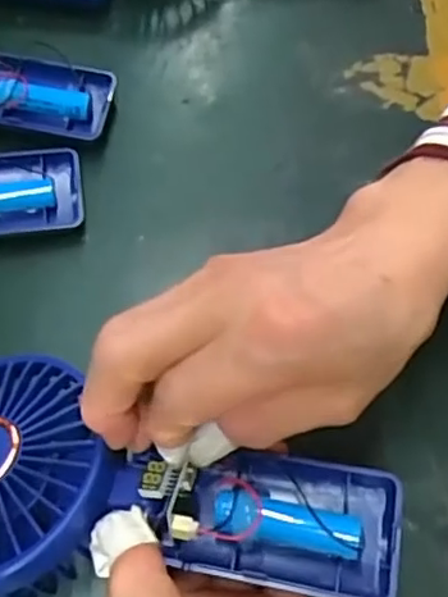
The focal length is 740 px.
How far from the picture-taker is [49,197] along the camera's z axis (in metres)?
0.351

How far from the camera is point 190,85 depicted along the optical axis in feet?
1.304

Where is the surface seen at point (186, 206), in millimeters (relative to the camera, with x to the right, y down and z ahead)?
(-19, -46, 364)

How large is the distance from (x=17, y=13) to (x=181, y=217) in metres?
0.173

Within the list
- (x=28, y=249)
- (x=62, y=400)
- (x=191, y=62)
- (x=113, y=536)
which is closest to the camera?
(x=113, y=536)

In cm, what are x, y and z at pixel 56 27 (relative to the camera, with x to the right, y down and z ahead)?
(-9.9, -16.0, 42.5)

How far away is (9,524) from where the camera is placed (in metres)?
0.240

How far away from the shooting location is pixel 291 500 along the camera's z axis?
9.98 inches

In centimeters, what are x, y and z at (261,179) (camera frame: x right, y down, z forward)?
(1.9, -6.0, 37.2)

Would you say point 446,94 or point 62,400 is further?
point 446,94

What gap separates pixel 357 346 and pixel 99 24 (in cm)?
28.9

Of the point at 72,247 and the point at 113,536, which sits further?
the point at 72,247

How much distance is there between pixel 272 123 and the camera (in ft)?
1.274

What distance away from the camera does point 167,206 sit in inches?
14.33

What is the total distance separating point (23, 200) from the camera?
13.77 inches

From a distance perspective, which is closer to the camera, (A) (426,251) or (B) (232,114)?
(A) (426,251)

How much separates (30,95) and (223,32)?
0.382 feet

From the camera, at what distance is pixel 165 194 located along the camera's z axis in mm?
366

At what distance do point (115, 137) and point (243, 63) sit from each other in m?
0.085

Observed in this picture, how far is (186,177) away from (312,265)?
0.152 m

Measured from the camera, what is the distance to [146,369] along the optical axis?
22.2cm

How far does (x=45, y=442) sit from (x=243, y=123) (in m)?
0.207

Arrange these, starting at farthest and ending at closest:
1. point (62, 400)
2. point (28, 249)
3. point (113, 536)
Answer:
point (28, 249) → point (62, 400) → point (113, 536)
